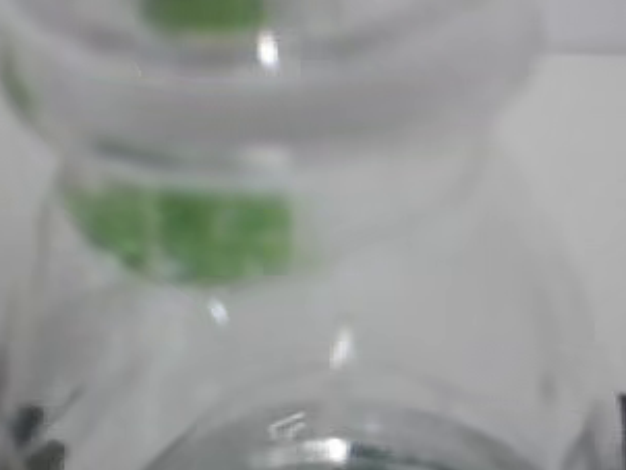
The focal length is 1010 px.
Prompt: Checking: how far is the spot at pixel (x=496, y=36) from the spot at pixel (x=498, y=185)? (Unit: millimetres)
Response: 75 millimetres

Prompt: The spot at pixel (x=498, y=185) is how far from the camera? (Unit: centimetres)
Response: 28.9 centimetres

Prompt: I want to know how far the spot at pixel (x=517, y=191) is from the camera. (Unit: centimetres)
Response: 28.6 centimetres

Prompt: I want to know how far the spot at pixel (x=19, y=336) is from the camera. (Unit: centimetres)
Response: 25.6 centimetres

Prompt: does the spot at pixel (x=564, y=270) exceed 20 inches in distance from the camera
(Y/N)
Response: N

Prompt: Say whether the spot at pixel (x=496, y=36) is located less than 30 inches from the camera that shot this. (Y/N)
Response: Y

